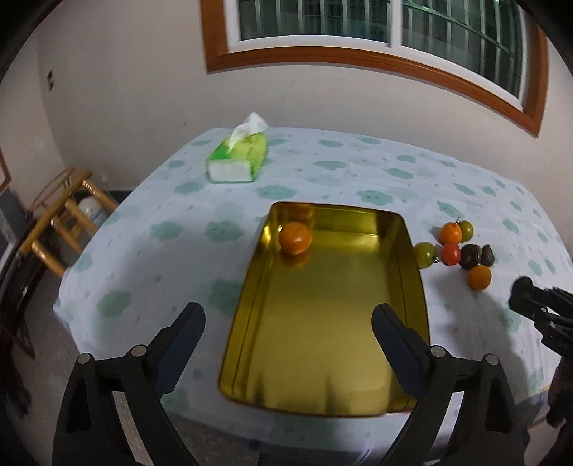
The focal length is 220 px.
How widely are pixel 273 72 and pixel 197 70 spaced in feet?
1.157

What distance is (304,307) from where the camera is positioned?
0.235m

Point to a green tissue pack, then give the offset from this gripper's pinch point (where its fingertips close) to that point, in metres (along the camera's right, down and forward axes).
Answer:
(238, 158), offset (-0.090, -0.191, 0.248)

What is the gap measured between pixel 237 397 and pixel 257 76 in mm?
953

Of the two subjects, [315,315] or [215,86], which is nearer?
[315,315]

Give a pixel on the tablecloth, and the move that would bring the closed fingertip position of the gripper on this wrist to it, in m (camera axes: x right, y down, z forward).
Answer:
[161,229], offset (-0.214, -0.057, 0.200)

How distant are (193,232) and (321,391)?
282 mm

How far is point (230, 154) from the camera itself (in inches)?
15.04

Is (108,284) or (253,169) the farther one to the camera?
(253,169)

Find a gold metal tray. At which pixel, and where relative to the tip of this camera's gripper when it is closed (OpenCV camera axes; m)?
[415, 272], offset (0.137, -0.003, 0.075)

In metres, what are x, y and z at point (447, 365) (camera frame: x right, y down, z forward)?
(0.057, 0.044, 0.054)

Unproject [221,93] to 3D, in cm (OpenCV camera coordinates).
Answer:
(-28.1, -64.0, 75.3)

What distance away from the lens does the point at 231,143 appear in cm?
39.8

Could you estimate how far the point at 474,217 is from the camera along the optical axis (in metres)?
0.332

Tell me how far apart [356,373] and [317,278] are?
0.120 meters

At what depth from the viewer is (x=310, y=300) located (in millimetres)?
241

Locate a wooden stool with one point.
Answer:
(61, 212)

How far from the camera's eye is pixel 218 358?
19.8 centimetres

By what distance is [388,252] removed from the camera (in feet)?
0.924

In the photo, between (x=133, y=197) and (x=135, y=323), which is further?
(x=133, y=197)

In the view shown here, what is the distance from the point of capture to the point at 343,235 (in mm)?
303
